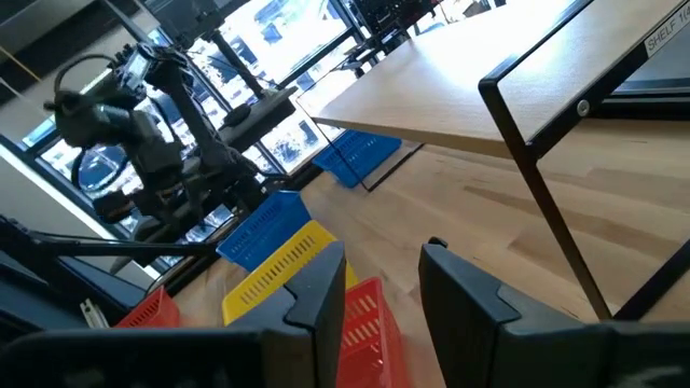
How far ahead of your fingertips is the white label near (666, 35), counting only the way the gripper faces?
8.5cm
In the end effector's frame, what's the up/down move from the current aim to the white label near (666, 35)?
6.9cm up
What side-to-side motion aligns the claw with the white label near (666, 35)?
13.9cm right
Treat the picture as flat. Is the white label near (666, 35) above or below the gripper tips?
above
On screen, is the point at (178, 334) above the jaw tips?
no
